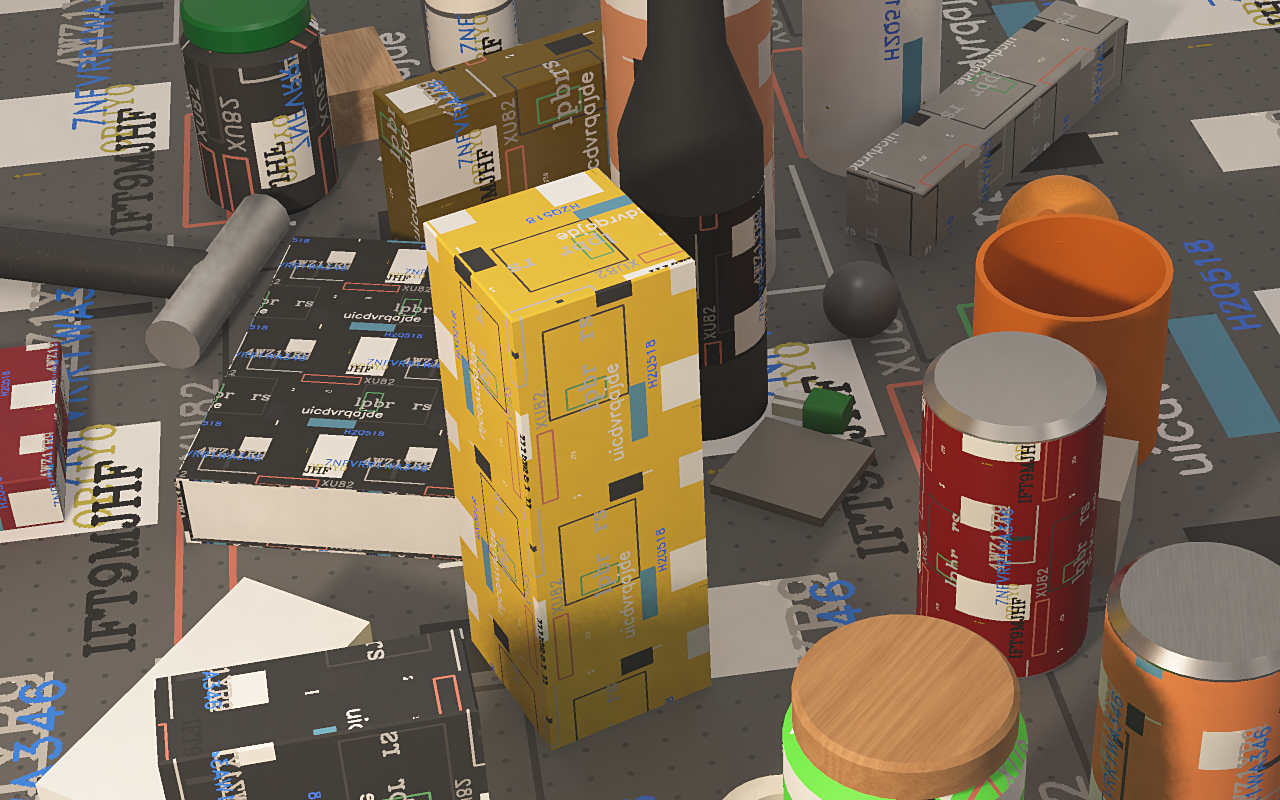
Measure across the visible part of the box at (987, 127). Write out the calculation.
True span ~ 5.5 cm
Edge pixels: (950, 85), (1023, 168)
Span in the image = sqrt((1023 - 950)**2 + (168 - 85)**2) = 111 px
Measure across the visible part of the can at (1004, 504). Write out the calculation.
True span ~ 6.5 cm
Edge pixels: (919, 497), (1096, 512)
Span in the image = sqrt((1096 - 919)**2 + (512 - 497)**2) = 178 px
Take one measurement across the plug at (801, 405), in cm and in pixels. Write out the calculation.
True span ~ 3.6 cm
Edge pixels: (773, 399), (851, 417)
Span in the image = sqrt((851 - 773)**2 + (417 - 399)**2) = 80 px
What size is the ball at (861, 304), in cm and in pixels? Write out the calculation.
True span ~ 3.4 cm
Edge pixels: (861, 261), (861, 337)
Span in the image = 337 - 261 = 76 px
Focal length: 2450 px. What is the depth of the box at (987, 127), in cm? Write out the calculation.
Distance from the camera = focal length * true span / span in the image = 2450 * 5.5 / 111 = 121.4 cm
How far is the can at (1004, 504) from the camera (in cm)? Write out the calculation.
Distance from the camera = focal length * true span / span in the image = 2450 * 6.5 / 178 = 89.5 cm
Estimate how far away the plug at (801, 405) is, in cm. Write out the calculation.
Distance from the camera = focal length * true span / span in the image = 2450 * 3.6 / 80 = 110.2 cm
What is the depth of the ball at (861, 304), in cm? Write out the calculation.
Distance from the camera = focal length * true span / span in the image = 2450 * 3.4 / 76 = 109.6 cm
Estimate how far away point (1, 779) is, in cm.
91.6
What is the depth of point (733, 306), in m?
1.024
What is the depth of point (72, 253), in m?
1.163
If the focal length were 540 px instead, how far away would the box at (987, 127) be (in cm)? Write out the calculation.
Distance from the camera = focal length * true span / span in the image = 540 * 5.5 / 111 = 26.8 cm
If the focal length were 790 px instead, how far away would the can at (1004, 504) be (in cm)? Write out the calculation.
Distance from the camera = focal length * true span / span in the image = 790 * 6.5 / 178 = 28.8 cm
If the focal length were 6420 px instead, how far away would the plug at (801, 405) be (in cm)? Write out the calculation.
Distance from the camera = focal length * true span / span in the image = 6420 * 3.6 / 80 = 288.9 cm
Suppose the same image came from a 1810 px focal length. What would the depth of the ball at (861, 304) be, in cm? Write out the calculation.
Distance from the camera = focal length * true span / span in the image = 1810 * 3.4 / 76 = 81.0 cm
